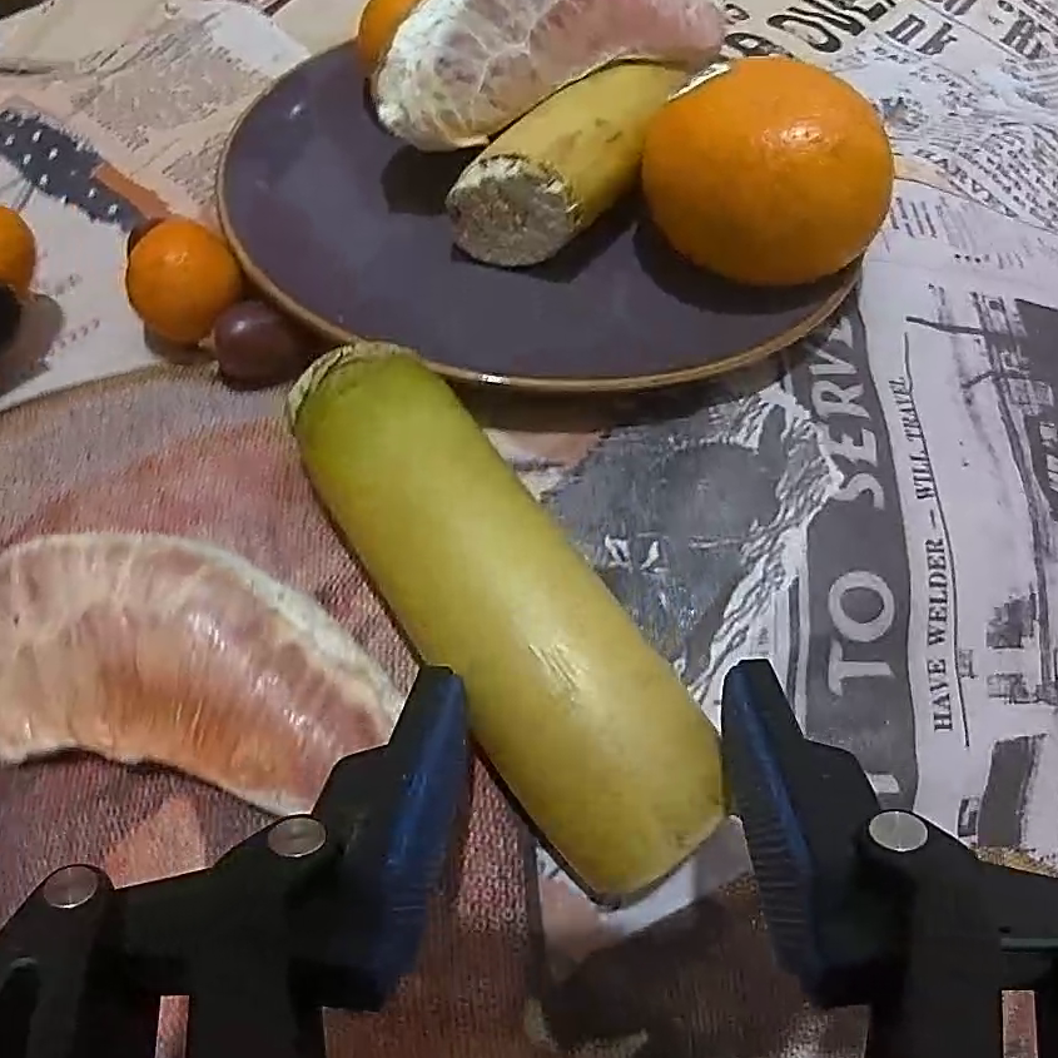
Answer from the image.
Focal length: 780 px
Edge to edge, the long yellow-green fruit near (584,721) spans 3.2 centimeters.
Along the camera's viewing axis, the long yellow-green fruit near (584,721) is 11.7 centimeters out.
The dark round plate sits 20.4 centimeters from the camera.
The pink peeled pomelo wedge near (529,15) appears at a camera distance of 18.7 centimeters.
